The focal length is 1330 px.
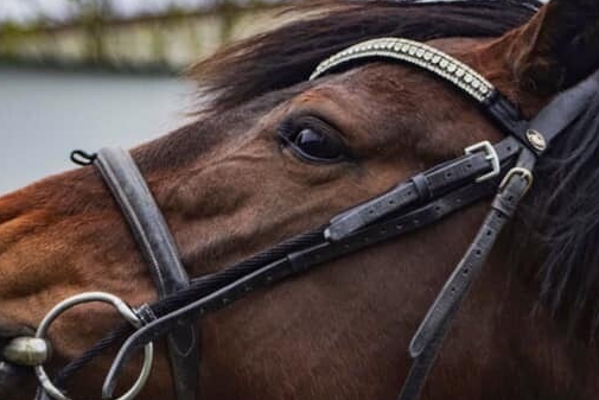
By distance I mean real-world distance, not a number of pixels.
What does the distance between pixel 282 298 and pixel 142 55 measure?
35.1ft

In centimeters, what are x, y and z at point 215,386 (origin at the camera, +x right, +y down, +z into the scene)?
(-15, 32, 230)

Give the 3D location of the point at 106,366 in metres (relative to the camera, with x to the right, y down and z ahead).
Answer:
(-0.33, 0.28, 2.25)

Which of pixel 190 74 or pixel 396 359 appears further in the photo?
pixel 190 74

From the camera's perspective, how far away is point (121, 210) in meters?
2.31

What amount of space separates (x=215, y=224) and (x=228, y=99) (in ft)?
1.16

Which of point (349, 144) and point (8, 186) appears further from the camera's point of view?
point (8, 186)

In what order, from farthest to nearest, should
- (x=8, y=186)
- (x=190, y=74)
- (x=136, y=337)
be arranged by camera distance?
1. (x=8, y=186)
2. (x=190, y=74)
3. (x=136, y=337)

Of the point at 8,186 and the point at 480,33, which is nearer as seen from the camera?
the point at 480,33

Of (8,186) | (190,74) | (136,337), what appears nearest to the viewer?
(136,337)

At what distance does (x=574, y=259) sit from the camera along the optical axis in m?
2.26

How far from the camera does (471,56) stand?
8.10ft

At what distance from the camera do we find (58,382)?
2227 mm

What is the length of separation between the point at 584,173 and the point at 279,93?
581 mm

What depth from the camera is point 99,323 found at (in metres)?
2.25

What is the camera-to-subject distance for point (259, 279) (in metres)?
2.27

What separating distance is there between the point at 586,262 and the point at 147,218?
2.48 ft

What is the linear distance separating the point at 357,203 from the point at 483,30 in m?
0.52

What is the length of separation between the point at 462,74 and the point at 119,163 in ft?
2.09

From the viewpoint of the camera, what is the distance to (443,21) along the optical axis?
2.61 m

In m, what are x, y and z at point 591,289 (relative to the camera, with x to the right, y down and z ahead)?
(0.50, 0.15, 2.27)

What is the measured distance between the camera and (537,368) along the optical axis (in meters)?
2.31

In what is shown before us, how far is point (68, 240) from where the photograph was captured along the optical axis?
7.50 ft
